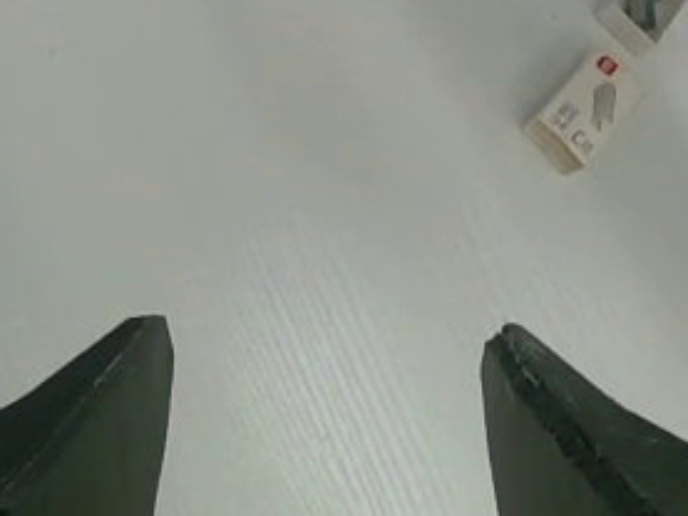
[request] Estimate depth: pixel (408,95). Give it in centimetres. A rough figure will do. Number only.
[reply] 40
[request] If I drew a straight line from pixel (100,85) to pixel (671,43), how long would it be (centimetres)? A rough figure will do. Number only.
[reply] 28
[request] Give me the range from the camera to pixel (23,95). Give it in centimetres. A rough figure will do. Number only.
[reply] 34
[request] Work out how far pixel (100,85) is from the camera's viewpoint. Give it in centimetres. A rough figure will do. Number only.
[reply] 35
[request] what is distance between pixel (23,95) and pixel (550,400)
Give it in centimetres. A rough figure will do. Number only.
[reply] 28
